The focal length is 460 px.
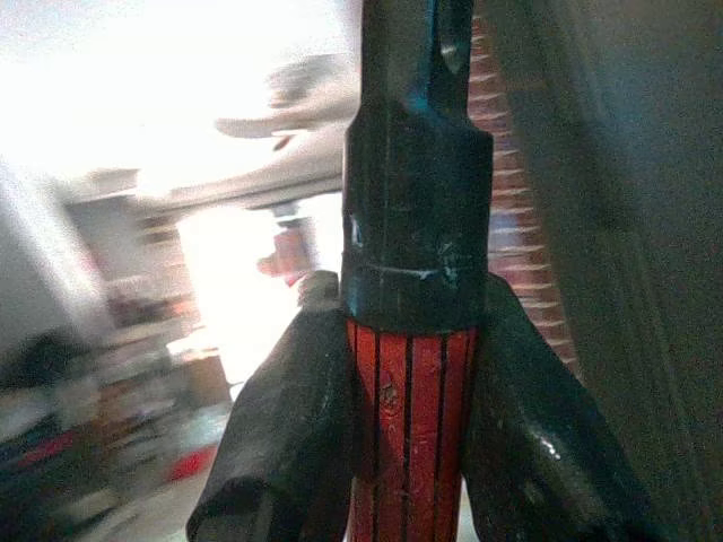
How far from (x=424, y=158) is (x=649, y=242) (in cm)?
54.5

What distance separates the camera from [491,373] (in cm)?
6.4

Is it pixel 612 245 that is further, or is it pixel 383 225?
pixel 612 245

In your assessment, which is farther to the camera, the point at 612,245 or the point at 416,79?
the point at 612,245

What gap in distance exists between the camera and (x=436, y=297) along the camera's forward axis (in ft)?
0.22

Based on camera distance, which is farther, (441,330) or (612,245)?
(612,245)

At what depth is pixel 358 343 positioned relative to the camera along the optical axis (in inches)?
2.78

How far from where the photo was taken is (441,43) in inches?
2.47

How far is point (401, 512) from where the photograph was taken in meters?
0.08

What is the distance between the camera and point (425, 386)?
6.9cm

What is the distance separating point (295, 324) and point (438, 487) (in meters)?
0.04

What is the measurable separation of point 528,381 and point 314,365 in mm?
28

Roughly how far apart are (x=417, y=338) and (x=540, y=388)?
18mm

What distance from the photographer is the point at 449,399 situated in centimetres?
7.0

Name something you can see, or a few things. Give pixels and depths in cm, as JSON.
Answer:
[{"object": "red handle", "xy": [406, 429], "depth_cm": 7.1}]

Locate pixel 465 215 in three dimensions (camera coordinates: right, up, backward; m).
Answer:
(0.015, 0.008, -0.065)

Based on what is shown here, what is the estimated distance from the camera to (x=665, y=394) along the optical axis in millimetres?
522

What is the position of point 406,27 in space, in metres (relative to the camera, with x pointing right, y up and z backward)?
(0.006, 0.033, -0.063)
